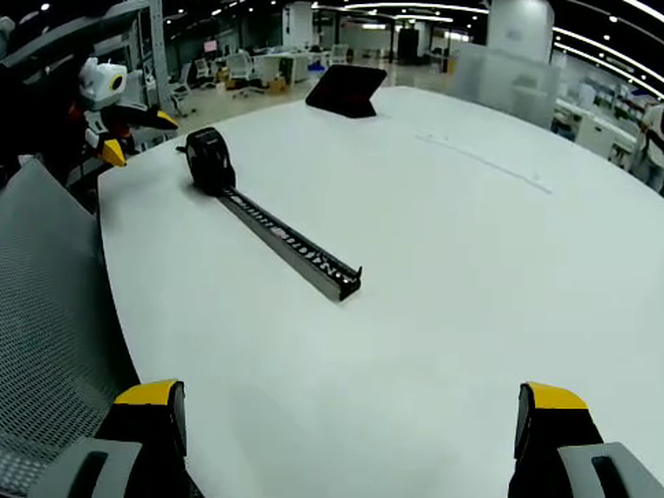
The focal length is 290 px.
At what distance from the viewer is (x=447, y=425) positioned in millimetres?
154

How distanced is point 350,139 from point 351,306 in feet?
1.163

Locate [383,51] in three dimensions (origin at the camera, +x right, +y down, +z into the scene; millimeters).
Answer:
(1039, -4238, 5131)

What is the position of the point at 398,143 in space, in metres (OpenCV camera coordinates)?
(0.115, -0.186, 0.478)

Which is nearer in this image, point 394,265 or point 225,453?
point 225,453

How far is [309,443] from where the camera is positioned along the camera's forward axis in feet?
0.495

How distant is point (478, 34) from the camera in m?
3.870

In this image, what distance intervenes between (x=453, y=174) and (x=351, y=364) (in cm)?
32.4

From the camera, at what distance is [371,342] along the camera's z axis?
20.7 cm

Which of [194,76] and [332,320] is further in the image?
[194,76]

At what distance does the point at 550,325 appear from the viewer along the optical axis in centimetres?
20.1

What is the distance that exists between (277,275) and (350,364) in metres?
0.107

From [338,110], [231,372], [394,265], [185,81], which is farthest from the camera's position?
[185,81]

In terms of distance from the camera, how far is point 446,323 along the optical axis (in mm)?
215

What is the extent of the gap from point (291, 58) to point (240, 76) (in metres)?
0.915

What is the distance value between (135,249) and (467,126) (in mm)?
674

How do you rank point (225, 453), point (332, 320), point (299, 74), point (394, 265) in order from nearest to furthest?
point (225, 453) → point (332, 320) → point (394, 265) → point (299, 74)

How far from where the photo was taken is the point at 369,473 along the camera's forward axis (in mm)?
135

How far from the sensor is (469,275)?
252 millimetres

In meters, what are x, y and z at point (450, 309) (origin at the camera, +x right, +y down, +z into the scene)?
(0.098, 0.051, 0.225)

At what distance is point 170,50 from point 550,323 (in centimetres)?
695.4

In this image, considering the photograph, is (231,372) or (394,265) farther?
(394,265)

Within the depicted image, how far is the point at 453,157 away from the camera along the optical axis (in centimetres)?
44.3
